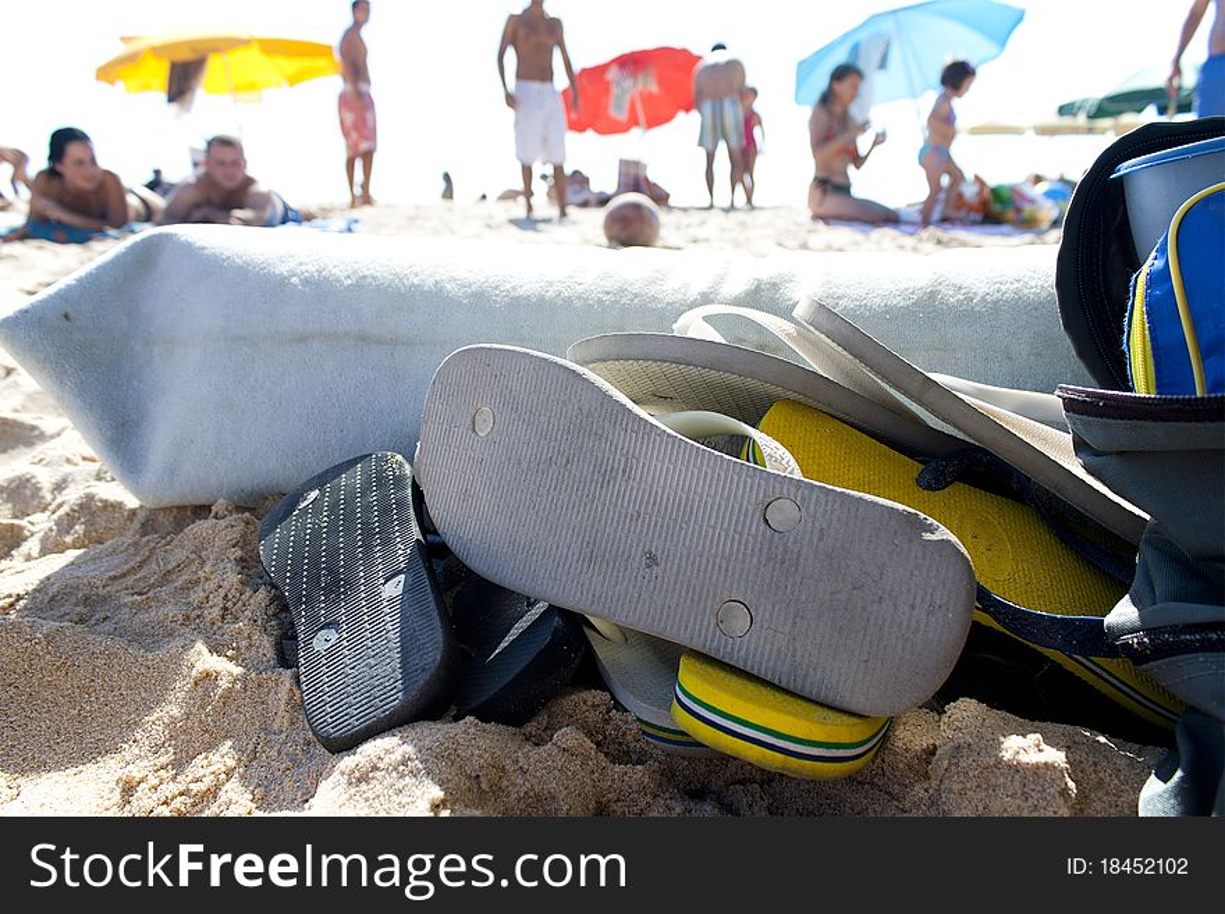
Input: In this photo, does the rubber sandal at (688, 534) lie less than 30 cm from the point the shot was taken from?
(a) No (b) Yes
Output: a
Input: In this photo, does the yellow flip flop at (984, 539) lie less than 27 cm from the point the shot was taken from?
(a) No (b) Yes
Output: a
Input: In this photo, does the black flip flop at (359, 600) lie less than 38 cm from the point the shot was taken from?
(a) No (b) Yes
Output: a
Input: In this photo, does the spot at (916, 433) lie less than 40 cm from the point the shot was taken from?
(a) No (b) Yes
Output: a
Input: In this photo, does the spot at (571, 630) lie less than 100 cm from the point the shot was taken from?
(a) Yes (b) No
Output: a
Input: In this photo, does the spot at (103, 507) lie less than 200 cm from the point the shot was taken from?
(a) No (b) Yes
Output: b
